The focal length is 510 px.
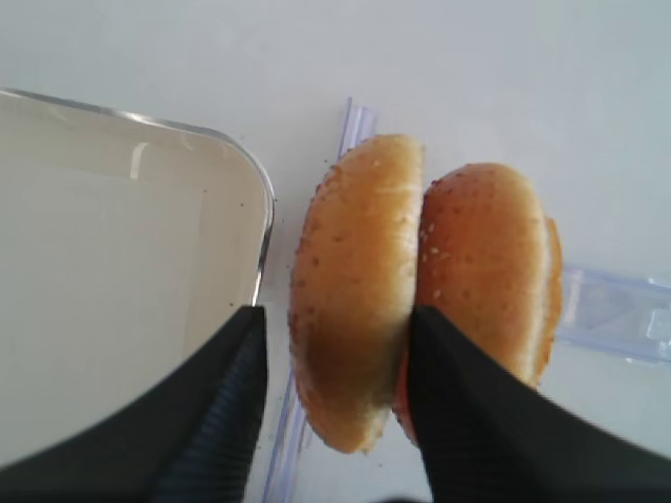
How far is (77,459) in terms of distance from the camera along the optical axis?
0.200 ft

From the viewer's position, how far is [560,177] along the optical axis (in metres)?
0.217

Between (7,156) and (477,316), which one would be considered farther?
(7,156)

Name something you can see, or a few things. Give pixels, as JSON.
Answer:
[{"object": "clear rack", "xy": [614, 308]}]

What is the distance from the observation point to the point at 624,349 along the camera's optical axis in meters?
0.226

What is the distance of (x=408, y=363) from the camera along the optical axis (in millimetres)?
119

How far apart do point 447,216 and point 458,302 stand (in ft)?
0.086

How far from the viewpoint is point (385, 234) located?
11.7 centimetres

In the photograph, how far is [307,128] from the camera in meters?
0.217

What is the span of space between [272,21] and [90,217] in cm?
11.2

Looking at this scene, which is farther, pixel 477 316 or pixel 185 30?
pixel 185 30

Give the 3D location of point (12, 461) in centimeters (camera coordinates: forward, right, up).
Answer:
(23.4, -14.8, -10.3)

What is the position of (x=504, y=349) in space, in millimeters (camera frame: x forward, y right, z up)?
(129, 42, -29)

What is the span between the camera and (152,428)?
0.230 feet

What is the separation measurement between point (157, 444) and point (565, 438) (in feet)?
0.171

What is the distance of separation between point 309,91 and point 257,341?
13.5 cm

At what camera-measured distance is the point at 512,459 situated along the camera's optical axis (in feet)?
0.201

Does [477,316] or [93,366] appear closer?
[477,316]
